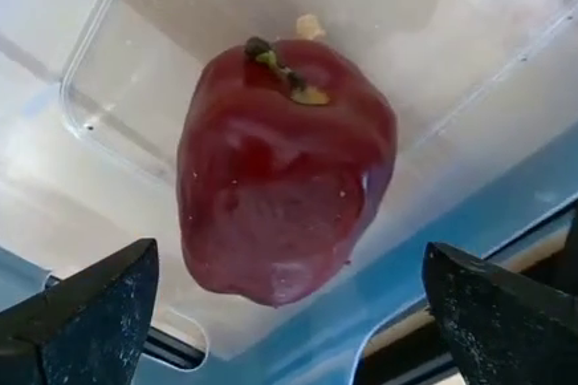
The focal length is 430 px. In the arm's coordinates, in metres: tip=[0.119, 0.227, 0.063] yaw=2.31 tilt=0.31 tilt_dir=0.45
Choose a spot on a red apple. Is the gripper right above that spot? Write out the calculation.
Red apple: pixel (287, 170)
Going straight down, the gripper lands at: (296, 237)
Gap right in the image ≈ -0.003 m
Gap up in the image ≈ 0.020 m
Image right, in the arm's axes = (cos(yaw), sin(yaw)) = (cos(2.31), sin(2.31)) = (-0.674, 0.739)
Image up, in the arm's axes = (-sin(yaw), cos(yaw)) = (-0.739, -0.674)
Move = gap right · image right + gap up · image up = -0.003 · (-0.674, 0.739) + 0.020 · (-0.739, -0.674) = (-0.013, -0.016) m
New position = tip + move = (0.119, 0.227) + (-0.013, -0.016) = (0.106, 0.211) m
Distance to move = √((-0.013)² + (-0.016)²) = 0.021 m
Lined up (within 0.02 m)? 0.021 ≥ 0.02, so no
